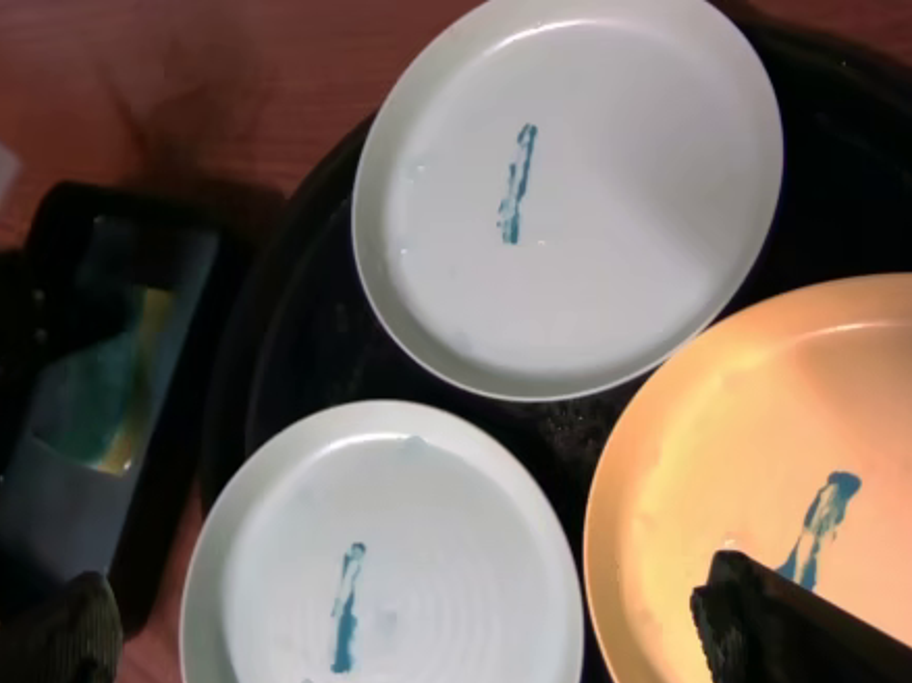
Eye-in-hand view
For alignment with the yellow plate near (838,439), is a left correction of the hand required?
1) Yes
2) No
2
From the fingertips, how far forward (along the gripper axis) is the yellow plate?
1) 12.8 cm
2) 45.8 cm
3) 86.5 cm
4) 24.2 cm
1
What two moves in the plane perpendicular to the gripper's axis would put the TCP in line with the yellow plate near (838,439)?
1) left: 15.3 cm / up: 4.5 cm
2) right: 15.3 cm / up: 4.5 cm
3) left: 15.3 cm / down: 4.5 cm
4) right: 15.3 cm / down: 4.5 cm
4
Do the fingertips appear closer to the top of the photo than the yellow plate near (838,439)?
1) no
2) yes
1
